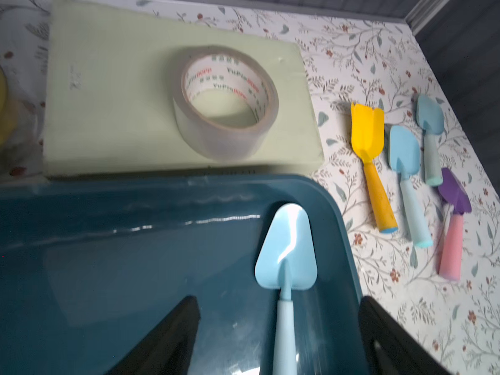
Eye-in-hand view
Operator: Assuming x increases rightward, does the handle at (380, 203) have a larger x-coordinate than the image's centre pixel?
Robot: yes
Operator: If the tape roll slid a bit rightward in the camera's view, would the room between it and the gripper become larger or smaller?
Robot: smaller
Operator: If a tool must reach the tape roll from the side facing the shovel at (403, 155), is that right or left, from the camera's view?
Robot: right
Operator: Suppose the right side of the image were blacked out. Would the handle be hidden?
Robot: yes
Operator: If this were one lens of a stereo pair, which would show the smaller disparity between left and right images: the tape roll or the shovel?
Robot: the shovel
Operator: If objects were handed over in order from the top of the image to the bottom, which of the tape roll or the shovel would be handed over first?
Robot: the tape roll
